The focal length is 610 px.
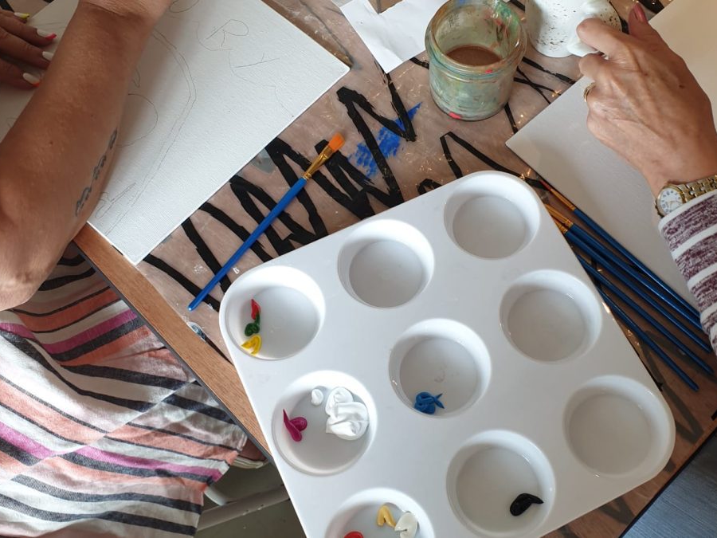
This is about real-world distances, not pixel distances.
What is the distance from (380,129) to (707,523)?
54 cm

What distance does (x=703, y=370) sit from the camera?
0.56 m

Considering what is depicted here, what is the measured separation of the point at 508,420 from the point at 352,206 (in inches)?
10.5

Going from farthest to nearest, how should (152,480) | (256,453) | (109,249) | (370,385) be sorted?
(256,453)
(152,480)
(109,249)
(370,385)

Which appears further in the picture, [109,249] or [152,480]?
[152,480]

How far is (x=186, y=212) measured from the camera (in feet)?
2.16

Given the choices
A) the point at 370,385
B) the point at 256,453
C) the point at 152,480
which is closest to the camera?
the point at 370,385

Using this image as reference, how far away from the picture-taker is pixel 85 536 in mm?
781

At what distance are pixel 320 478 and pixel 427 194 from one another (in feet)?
0.93

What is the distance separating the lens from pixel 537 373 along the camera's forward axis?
0.54 metres

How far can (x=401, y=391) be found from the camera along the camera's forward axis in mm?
564

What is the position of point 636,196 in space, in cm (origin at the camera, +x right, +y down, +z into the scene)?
(29, -8, 63)

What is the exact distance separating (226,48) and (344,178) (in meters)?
0.22

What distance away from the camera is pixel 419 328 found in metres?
0.57

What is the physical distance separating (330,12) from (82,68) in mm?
285

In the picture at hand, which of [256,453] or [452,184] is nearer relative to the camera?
[452,184]

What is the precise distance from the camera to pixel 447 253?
1.92ft

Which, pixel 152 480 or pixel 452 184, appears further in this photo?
pixel 152 480

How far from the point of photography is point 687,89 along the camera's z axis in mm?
593

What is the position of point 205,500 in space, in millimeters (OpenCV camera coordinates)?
(-311, 474, 1266)

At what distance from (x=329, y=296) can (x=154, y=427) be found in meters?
0.38

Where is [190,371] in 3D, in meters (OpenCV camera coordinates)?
(-0.17, 0.10, 0.62)

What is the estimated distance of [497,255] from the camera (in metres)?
0.61
